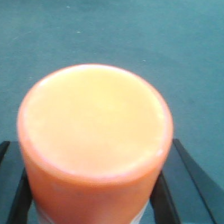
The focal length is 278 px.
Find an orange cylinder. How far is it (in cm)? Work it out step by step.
Pixel: (95, 136)
Edges: (20, 145), (171, 145)
Size in pixels = 171 − 20 = 151 px
Physical size ≈ 4.3 cm
Depth = focal length × physical size ÷ size in pixels = 278 × 4.3 ÷ 151 = 7.9 cm
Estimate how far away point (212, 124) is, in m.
0.471
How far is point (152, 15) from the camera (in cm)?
71.7
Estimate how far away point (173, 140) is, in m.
0.104
